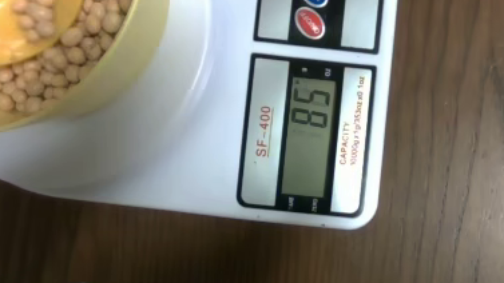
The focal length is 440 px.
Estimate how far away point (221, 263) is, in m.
0.212
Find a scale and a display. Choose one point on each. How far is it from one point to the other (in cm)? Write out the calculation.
Scale: at (238, 138), depth: about 19.5 cm
Display: at (313, 100), depth: about 19.6 cm
Difference across the image: about 3.8 cm
Depth difference = 19.6 - 19.5 = 0.1 cm
Distance = sqrt(difference across the image^2 + depth difference^2) = sqrt(3.8^2 + 0.1^2) = 3.8 cm
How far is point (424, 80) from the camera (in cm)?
20.8
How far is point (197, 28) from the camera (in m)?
0.190
